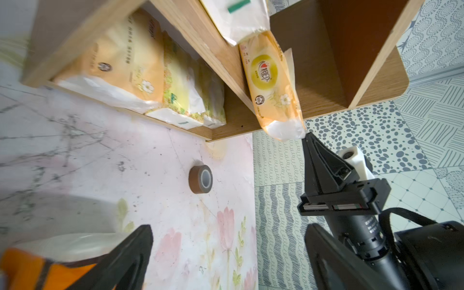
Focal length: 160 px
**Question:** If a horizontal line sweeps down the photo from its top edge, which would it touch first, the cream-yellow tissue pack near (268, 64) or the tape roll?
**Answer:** the cream-yellow tissue pack

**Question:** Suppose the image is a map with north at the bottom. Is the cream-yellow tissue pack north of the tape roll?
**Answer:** no

